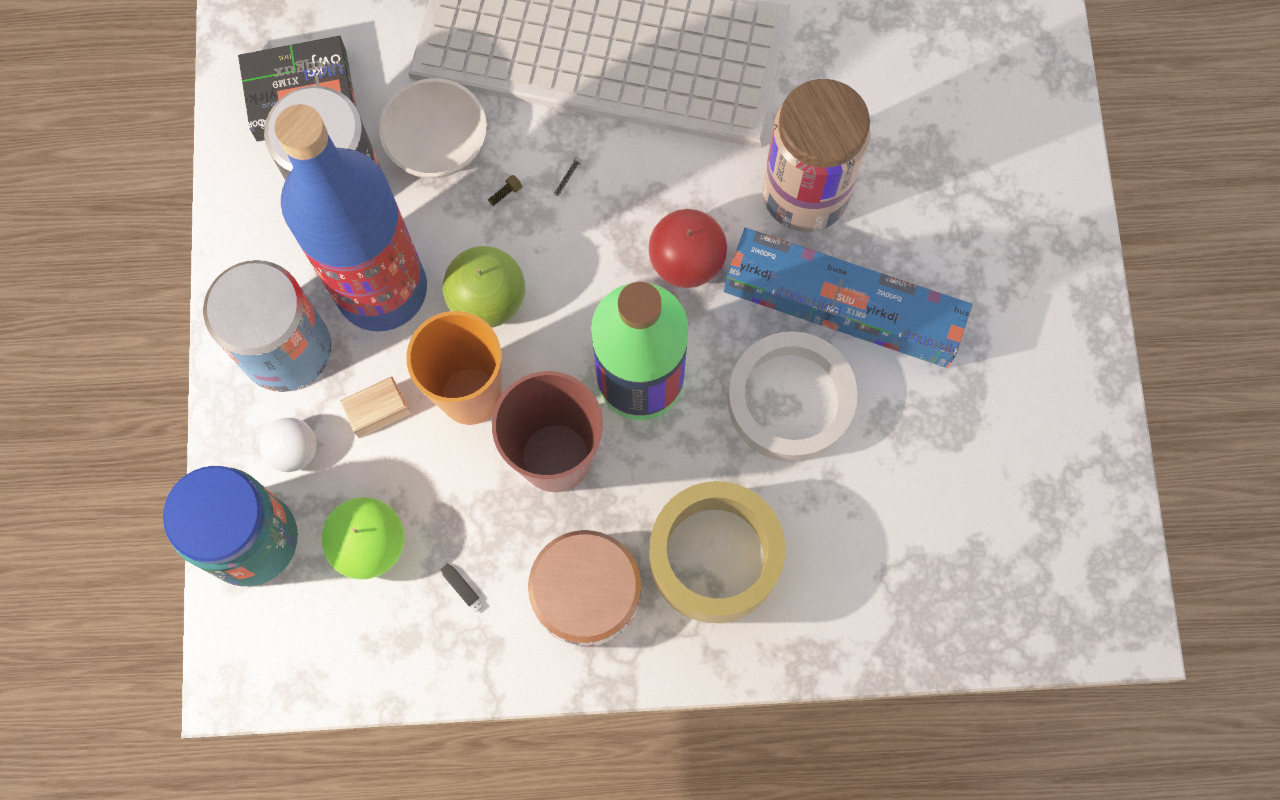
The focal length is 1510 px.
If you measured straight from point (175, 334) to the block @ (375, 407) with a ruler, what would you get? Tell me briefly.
Best guess: 882 millimeters.

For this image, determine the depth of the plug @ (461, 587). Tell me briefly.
1157 millimeters, roughly.

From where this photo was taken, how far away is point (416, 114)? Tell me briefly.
Roughly 1259 millimeters.

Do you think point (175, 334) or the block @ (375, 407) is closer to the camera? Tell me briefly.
It looks like the block @ (375, 407) is nearer.

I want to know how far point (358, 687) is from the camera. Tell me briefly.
It's roughly 1145 millimeters from the lens.

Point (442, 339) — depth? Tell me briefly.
Looks like 1140 millimeters.

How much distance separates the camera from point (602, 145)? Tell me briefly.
1260 millimeters from the camera.

